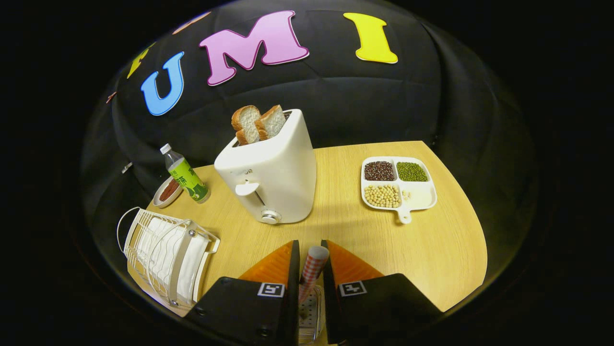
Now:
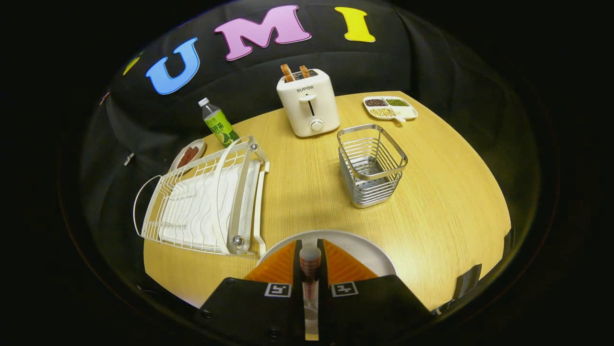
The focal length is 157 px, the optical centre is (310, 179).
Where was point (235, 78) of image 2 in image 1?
[219, 109]
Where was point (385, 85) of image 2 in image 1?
[404, 127]
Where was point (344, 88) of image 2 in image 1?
[346, 133]
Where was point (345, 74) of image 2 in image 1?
[352, 111]
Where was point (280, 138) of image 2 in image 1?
[240, 211]
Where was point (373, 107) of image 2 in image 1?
[373, 182]
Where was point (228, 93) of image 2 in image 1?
[213, 125]
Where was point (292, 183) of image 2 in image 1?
hidden
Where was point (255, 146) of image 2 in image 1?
[193, 232]
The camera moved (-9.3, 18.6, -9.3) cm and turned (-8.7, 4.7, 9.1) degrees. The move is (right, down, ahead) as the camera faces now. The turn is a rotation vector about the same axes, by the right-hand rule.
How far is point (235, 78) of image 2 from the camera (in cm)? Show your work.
Same point in image 1: (219, 109)
Lens distortion: too large to triangulate
Estimated depth: about 45.0 cm
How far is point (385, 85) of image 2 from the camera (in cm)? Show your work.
Same point in image 1: (404, 127)
Lens distortion: too large to triangulate
Estimated depth: about 59.3 cm
